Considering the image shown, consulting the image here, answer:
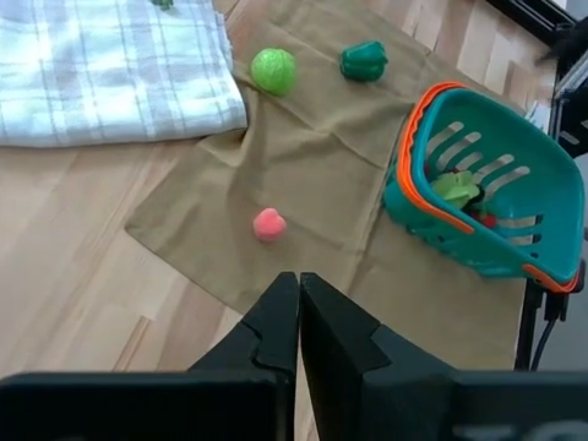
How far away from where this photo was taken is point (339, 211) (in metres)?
0.453

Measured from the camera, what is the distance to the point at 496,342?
48.6 centimetres

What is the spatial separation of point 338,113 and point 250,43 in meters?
0.135

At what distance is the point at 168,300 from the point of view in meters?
0.357

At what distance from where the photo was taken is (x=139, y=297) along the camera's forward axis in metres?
0.348

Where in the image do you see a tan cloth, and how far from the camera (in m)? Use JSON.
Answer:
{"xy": [333, 173], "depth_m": 0.464}

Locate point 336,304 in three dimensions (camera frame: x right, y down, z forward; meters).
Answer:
(0.009, 0.018, 0.084)

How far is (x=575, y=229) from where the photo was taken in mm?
460

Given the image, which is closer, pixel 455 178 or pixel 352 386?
pixel 352 386

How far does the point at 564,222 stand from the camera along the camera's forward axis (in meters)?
0.477

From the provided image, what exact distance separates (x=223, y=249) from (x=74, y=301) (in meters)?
0.139

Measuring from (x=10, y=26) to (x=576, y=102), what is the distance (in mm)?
900

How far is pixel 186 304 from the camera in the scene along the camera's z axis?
36.2cm

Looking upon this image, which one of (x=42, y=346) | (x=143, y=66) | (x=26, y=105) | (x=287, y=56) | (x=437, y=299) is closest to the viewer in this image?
(x=42, y=346)

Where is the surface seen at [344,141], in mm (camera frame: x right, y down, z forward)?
(60, -94, 479)

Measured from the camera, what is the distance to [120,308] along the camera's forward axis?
33.9cm

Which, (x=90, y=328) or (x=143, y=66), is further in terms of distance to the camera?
(x=143, y=66)
